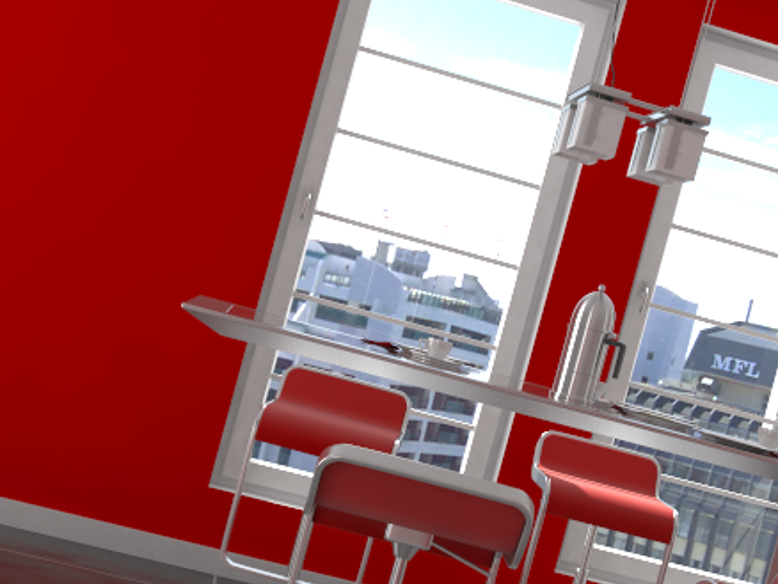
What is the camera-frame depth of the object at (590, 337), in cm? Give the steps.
Opposite edges: (604, 284), (572, 403)
Real size parallel to the image plane ≈ 29.8 cm
Apparent size = sqrt((604 - 572)^2 + (403 - 284)^2) = 123 px
Focal length ≈ 1580 px
Depth = focal length * real size / apparent size = 1580 * 29.8 / 123 = 382.8 cm
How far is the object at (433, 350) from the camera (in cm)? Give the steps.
Opposite edges: (392, 350), (466, 361)
Real size parallel to the image plane ≈ 19.2 cm
Apparent size = sqrt((466 - 392)^2 + (361 - 350)^2) = 75 px
Depth = focal length * real size / apparent size = 1580 * 19.2 / 75 = 404.5 cm
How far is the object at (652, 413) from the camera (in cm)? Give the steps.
Opposite edges: (619, 407), (695, 426)
Real size parallel to the image plane ≈ 20.4 cm
Apparent size = sqrt((695 - 619)^2 + (426 - 407)^2) = 78 px
Depth = focal length * real size / apparent size = 1580 * 20.4 / 78 = 413.2 cm
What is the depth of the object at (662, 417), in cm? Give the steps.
Opposite edges: (616, 409), (697, 428)
Real size parallel to the image plane ≈ 20.3 cm
Apparent size = sqrt((697 - 616)^2 + (428 - 409)^2) = 83 px
Depth = focal length * real size / apparent size = 1580 * 20.3 / 83 = 386.4 cm
